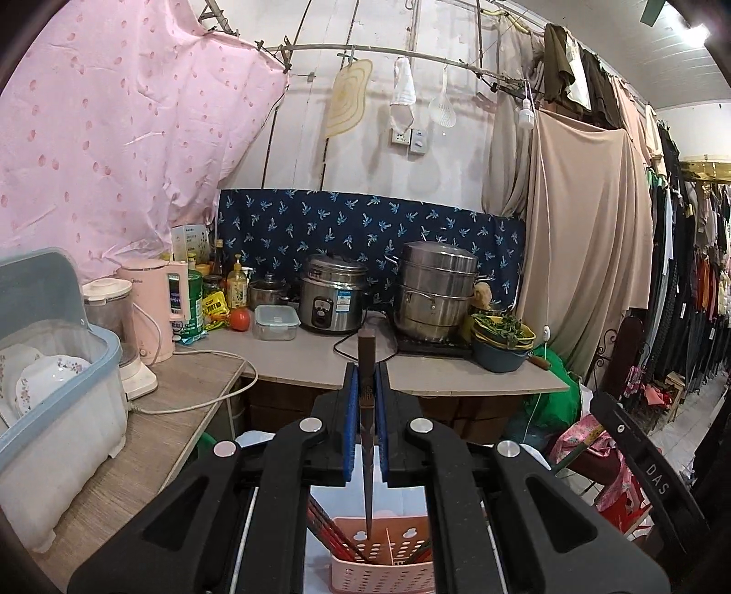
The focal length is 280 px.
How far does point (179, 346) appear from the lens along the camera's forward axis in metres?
0.656

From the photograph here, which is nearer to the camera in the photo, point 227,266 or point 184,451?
point 184,451

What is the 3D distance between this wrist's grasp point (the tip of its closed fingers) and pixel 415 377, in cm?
70.2

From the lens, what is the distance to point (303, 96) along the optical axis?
3.615 feet

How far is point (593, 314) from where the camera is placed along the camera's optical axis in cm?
108.8

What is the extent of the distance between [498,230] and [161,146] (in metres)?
1.386

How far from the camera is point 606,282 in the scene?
1.023 metres

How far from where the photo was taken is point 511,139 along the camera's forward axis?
1.085 meters

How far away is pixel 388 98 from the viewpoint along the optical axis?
114.1cm

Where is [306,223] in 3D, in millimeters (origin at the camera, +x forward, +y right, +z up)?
(1169, -257, 314)

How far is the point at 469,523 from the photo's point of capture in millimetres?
40

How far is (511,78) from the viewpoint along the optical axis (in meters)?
0.937

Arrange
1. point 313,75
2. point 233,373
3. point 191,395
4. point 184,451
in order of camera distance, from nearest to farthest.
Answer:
point 184,451
point 191,395
point 233,373
point 313,75

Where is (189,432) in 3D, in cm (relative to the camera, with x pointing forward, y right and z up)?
(38.1, -31.2, -24.1)

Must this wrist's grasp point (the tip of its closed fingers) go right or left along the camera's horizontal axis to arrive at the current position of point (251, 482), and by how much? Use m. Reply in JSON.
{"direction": "left", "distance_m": 0.032}

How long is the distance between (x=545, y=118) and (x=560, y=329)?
1090 millimetres

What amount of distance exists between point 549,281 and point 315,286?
104.4cm

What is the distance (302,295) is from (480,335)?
2.082ft

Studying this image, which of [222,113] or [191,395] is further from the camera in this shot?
[222,113]

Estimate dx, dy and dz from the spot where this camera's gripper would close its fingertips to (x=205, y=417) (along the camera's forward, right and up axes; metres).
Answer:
(0.303, -0.304, -0.194)

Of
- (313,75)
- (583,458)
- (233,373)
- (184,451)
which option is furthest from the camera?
(313,75)

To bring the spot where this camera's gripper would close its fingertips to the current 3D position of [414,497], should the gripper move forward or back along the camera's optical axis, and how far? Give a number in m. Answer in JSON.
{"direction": "forward", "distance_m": 0.269}

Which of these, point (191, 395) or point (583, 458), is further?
point (583, 458)

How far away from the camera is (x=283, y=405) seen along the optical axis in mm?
834

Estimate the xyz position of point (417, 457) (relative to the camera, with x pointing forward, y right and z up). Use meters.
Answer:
(0.069, 0.014, -0.045)

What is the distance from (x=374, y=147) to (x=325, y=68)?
52.2cm

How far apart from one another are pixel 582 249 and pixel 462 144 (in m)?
0.802
